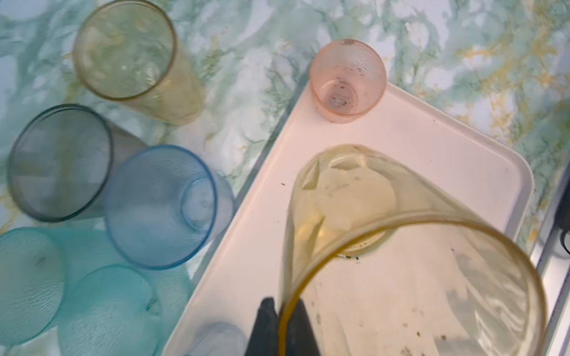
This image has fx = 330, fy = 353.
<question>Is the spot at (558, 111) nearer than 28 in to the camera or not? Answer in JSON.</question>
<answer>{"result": true}</answer>
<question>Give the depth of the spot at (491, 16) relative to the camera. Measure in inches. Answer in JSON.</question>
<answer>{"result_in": 15.4}</answer>
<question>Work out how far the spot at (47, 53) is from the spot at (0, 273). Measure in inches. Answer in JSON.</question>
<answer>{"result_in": 10.4}</answer>
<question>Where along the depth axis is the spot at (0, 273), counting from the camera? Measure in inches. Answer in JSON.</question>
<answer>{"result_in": 10.5}</answer>
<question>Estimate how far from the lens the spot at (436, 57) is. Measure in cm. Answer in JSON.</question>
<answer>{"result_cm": 38.9}</answer>
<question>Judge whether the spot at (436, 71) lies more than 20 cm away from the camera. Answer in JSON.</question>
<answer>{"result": true}</answer>
